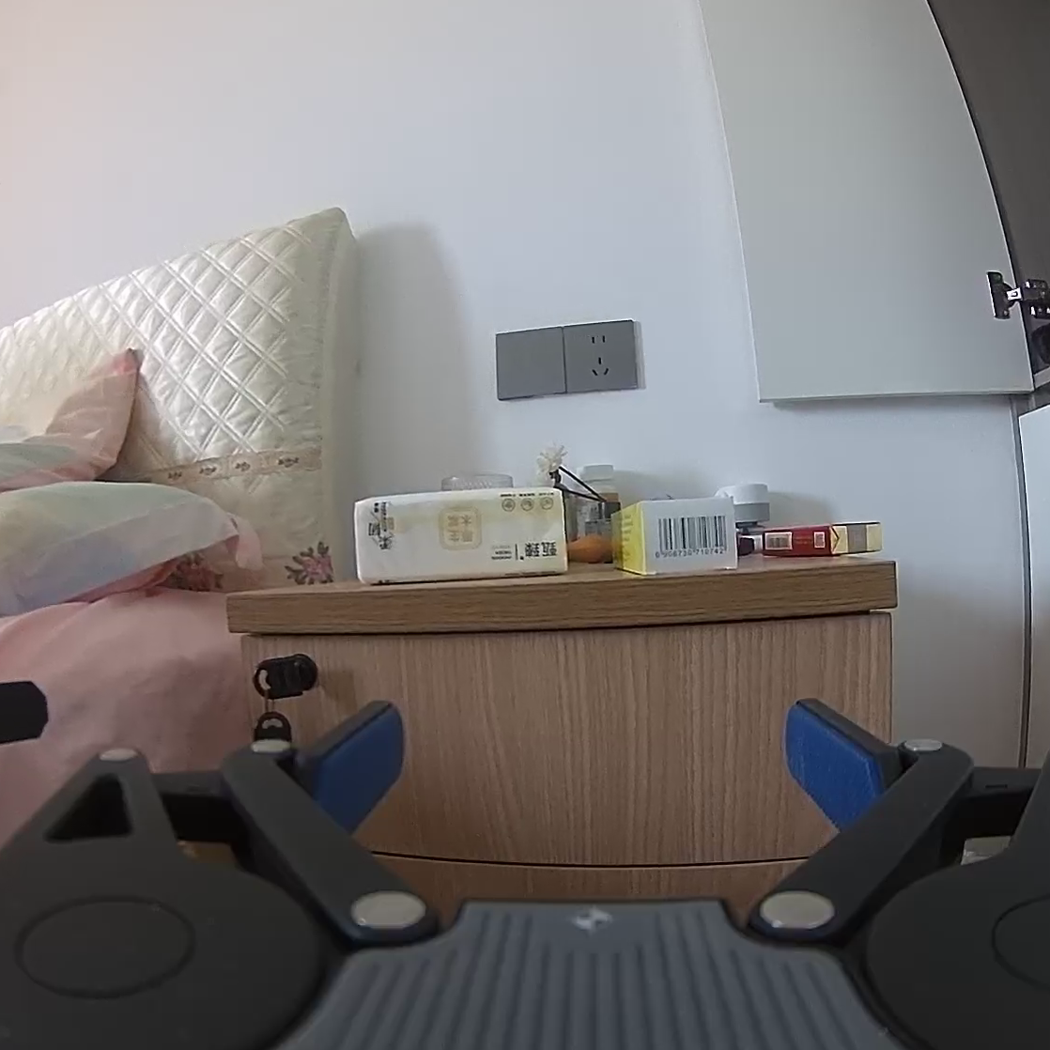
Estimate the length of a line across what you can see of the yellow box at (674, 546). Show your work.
Physical size: about 3.8 cm
Edges: (672, 500), (676, 574)
Size in pixels = sqrt((676 - 672)^2 + (574 - 500)^2) = 74 px
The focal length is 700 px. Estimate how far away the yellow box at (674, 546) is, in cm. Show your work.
Depth = focal length * physical size / size in pixels = 700 * 3.8 / 74 = 35.9 cm
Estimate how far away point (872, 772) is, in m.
0.095
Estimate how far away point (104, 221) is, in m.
0.908
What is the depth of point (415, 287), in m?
0.831
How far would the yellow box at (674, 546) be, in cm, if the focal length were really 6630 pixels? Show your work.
Depth = focal length * physical size / size in pixels = 6630 * 3.8 / 74 = 340.5 cm
